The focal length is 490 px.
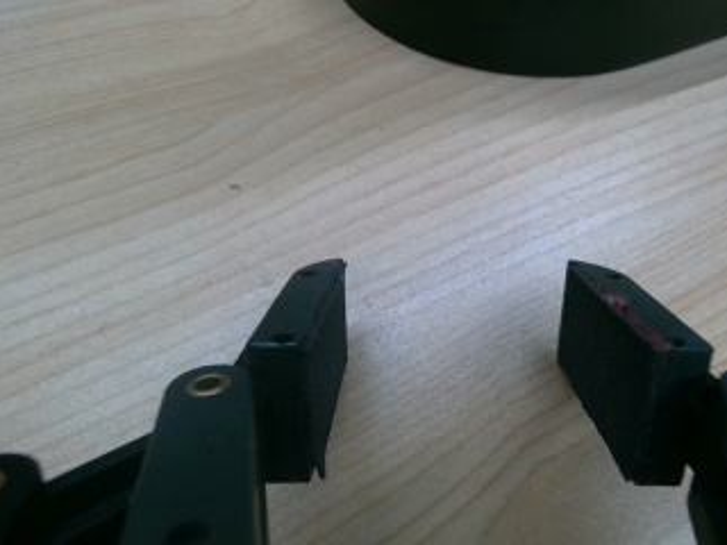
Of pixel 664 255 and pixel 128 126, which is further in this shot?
pixel 128 126

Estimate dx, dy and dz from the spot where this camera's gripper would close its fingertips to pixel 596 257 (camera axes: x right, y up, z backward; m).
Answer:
(0.037, 0.011, -0.004)

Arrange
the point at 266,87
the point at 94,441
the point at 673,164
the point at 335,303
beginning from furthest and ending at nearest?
the point at 266,87 → the point at 673,164 → the point at 94,441 → the point at 335,303

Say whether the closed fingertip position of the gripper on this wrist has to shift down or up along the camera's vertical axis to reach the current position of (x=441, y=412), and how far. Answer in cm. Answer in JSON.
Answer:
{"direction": "down", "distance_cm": 2.2}

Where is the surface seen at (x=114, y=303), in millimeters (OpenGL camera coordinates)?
(-58, -7, -121)

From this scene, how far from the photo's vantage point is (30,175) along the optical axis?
14.1cm

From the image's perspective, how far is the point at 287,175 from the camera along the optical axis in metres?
0.136

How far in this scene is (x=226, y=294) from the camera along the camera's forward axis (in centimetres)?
11.9

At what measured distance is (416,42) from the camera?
153mm

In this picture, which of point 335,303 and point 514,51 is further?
point 514,51

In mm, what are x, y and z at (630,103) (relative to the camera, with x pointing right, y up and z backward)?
(80, 51, -140)

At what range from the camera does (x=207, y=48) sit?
0.534ft

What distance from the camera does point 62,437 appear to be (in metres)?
0.107

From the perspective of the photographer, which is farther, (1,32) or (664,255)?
(1,32)

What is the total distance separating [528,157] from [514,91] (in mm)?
26

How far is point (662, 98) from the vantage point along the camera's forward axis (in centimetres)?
14.0

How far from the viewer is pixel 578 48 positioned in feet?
0.453

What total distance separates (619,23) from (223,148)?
0.116m

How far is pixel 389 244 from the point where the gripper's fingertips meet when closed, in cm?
2.2

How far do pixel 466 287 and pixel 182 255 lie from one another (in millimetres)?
70

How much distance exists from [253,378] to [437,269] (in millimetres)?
60

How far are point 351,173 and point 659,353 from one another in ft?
0.301

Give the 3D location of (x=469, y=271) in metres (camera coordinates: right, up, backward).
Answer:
(0.026, 0.000, -0.117)

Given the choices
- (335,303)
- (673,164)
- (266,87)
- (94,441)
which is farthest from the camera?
(266,87)

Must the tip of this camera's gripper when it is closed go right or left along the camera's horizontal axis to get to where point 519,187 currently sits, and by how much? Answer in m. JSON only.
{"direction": "right", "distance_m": 0.022}

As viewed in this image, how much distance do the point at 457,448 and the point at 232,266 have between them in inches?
2.65

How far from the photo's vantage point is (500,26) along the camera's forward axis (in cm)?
13.6
